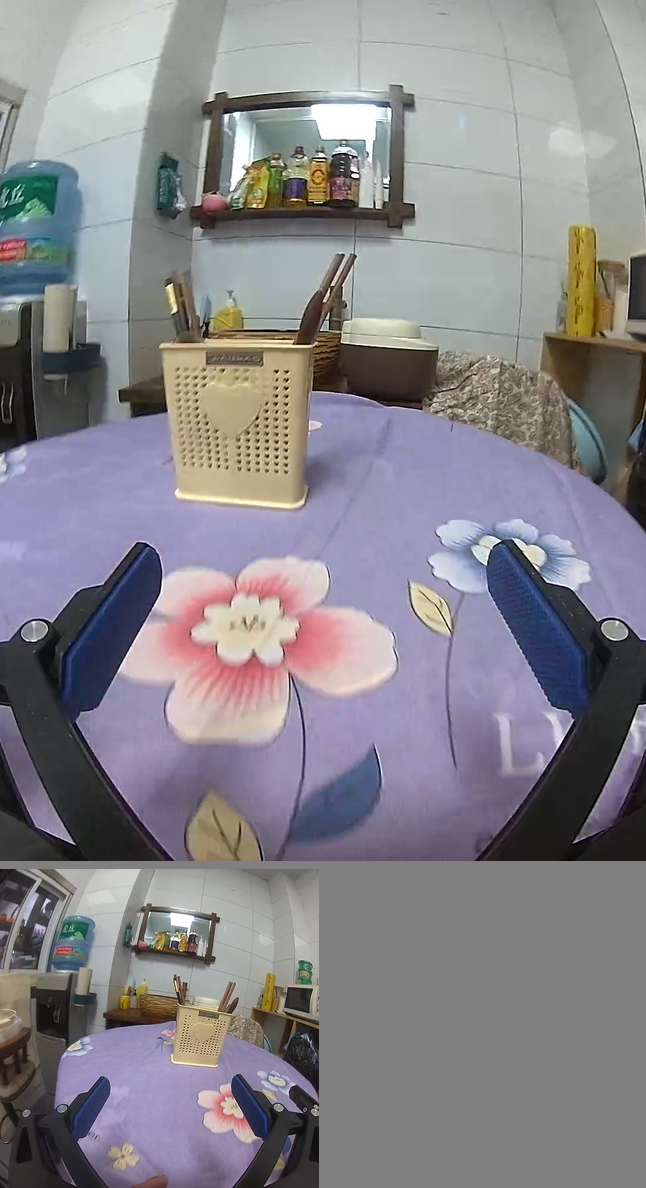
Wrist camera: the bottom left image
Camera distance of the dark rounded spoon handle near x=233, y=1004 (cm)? Its depth is about 36.0 cm.
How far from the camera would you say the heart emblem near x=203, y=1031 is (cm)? It's about 36.4 cm away.
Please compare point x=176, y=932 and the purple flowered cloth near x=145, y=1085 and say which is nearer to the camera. The purple flowered cloth near x=145, y=1085, by the look of it.
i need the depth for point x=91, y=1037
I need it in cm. It's 46.4 cm away.
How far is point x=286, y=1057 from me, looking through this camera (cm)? Depth: 69.9 cm.
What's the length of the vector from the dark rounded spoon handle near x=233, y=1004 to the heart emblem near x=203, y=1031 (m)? Best guess: 0.109 m.
